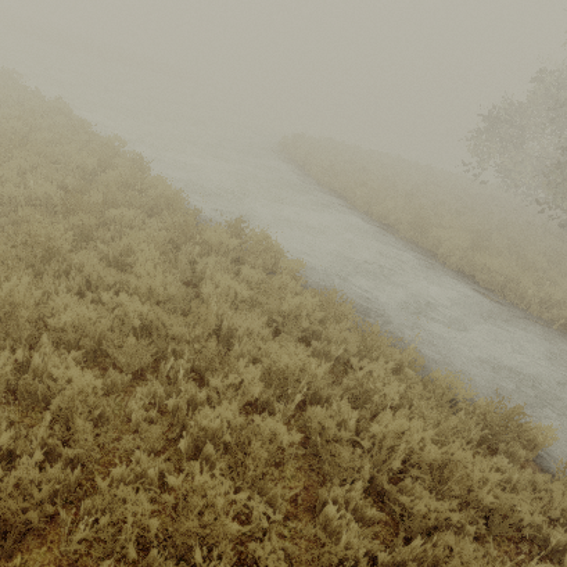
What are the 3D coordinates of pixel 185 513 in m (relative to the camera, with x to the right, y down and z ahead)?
(-0.75, 1.76, 3.15)

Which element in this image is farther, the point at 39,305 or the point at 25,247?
the point at 25,247

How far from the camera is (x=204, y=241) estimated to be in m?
8.17

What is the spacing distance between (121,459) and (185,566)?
1.22 meters

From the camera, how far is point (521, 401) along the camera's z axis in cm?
731

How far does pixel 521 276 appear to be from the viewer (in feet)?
40.6

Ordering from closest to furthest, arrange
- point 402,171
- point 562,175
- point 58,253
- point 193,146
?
point 58,253, point 562,175, point 193,146, point 402,171

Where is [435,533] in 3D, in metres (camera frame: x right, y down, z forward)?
(1.38, 2.29, 3.97)

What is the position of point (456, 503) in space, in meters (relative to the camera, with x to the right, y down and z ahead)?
(1.53, 1.97, 3.92)

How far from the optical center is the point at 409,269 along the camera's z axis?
12.1m

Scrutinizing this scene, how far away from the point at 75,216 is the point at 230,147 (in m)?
15.3

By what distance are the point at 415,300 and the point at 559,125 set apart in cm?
1760

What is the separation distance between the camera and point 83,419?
368cm

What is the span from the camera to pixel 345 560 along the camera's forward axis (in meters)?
3.46

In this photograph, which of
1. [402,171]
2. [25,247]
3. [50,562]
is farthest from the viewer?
[402,171]

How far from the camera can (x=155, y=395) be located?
14.6 feet

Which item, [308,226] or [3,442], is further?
[308,226]

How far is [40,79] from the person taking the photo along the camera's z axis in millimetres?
23491

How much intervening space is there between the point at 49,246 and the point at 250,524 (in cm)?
448

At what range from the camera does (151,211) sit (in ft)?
31.2

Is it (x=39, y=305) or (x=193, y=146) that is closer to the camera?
(x=39, y=305)

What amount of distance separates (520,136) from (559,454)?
753 inches
